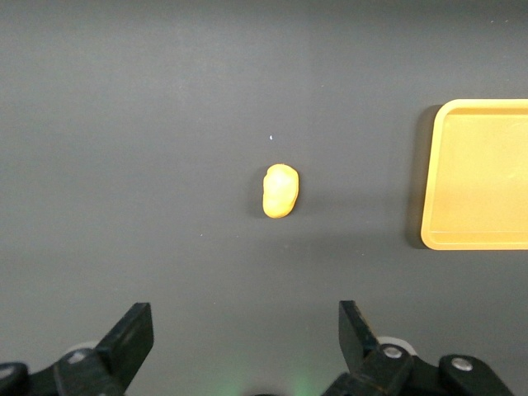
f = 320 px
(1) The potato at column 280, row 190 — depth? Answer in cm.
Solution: 52.3 centimetres
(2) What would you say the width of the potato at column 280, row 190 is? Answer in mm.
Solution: 61 millimetres
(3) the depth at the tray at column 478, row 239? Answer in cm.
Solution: 58.7 centimetres
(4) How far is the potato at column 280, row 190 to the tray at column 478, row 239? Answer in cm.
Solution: 38.6 centimetres
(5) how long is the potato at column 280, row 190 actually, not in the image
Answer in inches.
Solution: 3.6 inches
